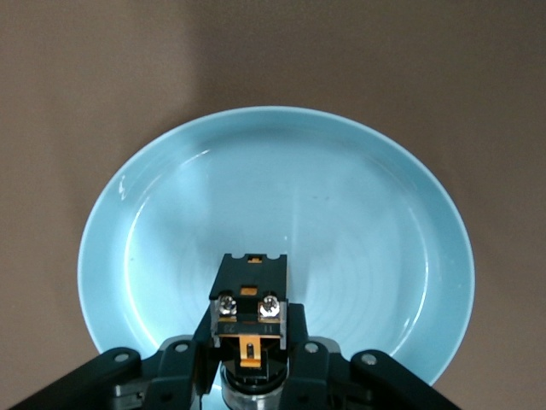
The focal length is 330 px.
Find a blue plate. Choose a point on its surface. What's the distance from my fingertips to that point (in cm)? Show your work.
Where the fingertips would meet: at (254, 334), depth ~ 16.4 cm
Blue plate: at (310, 185), depth ~ 14.7 cm
Ahead = object depth - fingertip depth = 14.7 - 16.4 = -1.7 cm
Right of the fingertips ~ 2.6 cm
Down from the fingertips ~ -7.2 cm
Total distance = sqrt(ahead**2 + right**2 + down**2) = sqrt((-1.7)**2 + 2.6**2 + (-7.2)**2) = 7.8 cm
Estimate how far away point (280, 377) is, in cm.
13.1
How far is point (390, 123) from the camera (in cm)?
14.5
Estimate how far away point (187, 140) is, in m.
0.139
